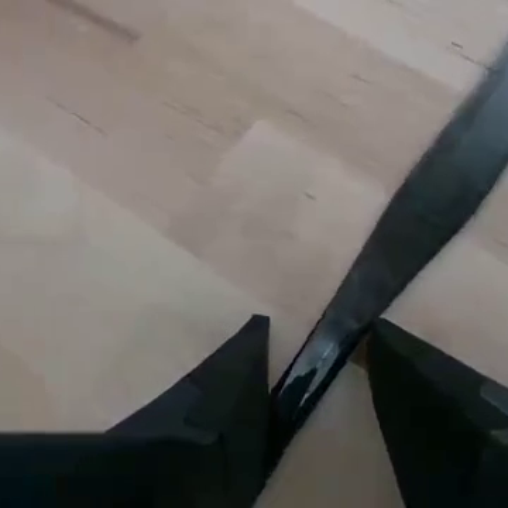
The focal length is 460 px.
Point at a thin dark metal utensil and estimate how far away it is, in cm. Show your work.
Position in the image: (455, 175)
Edges: (373, 230), (422, 266)
Size in the image = √((422 − 373)² + (266 − 230)²) = 61 px
Physical size ≈ 1.5 cm
Distance from the camera = focal length × physical size / size in the image = 460 × 1.5 / 61 = 11.3 cm
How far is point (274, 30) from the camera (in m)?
0.132
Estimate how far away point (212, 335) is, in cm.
10.4
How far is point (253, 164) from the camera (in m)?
0.118
